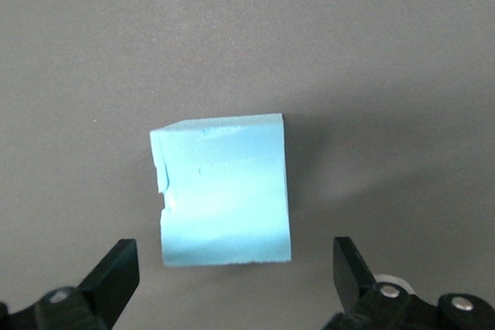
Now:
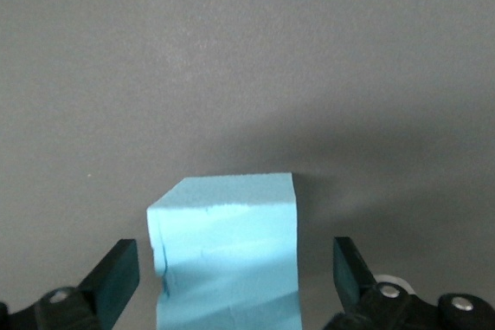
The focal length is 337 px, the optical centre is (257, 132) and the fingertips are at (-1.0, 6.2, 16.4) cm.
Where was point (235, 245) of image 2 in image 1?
[229, 163]
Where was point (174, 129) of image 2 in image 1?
[172, 75]
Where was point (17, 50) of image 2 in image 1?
[23, 2]
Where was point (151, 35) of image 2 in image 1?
out of view
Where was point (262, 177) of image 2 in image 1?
[255, 116]
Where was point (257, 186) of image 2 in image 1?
[249, 119]
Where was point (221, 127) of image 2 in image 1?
[216, 72]
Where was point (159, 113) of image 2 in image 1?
[158, 59]
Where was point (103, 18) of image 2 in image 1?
out of view
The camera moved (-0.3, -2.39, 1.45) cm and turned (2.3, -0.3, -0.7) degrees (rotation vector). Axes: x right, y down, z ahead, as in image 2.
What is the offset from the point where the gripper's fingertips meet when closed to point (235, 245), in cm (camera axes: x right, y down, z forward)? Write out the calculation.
Same point in image 1: (229, 163)
Lens distortion: small
Corrected for the turn = (229, 163) rotated by (-2.3, 0.3, 0.7) degrees = (230, 176)
Shift in y = 176 − 245 = -69 px
Pixels from centre = 176 − 132 = 44 px
Depth = (focal length × move down − pixels from centre × move ahead) / shift = (337 × (-2.39) − 44 × 1.45) / (-69) = (-805.43 − 63.8) / (-69) = -869.23 / (-69) = 12.6 cm
Right of the camera = (x − centre x) × depth / focal length = (235 − 257) × 12.6 / 337 = -0.8 cm
Down from the camera = (y − centre y) × depth / focal length = (245 − 132) × 12.6 / 337 = 4.2 cm
From the fingertips = (right, down, depth) − fingertips = (-0.8, 4.2, 12.6) − (-1.0, 6.2, 16.4) = (0.2, -2.0, -3.8) cm
Would closing now pinch that exact spot? no
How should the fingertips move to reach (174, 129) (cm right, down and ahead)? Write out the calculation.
Same point in image 1: (172, 75)
Lens distortion: small
Corrected for the turn = (172, 75) rotated by (-2.3, 0.3, 0.7) degrees = (175, 88)
Shift in y = 88 − 129 = -41 px
Pixels from centre = 88 − 132 = -44 px
Depth = (focal length × move down − pixels from centre × move ahead) / shift = (337 × (-2.39) − (-44) × 1.45) / (-41) = (-805.43 − (-63.8)) / (-41) = -741.63 / (-41) = 18.1 cm
Right of the camera = (x − centre x) × depth / focal length = (174 − 257) × 18.1 / 337 = -4.5 cm
Down from the camera = (y − centre y) × depth / focal length = (129 − 132) × 18.1 / 337 = -0.2 cm
From the fingertips = (right, down, depth) − fingertips = (-4.5, -0.2, 18.1) − (-1.0, 6.2, 16.4) = (-3.5, -6.4, 1.7) cm
Would closing now pinch that exact spot? no
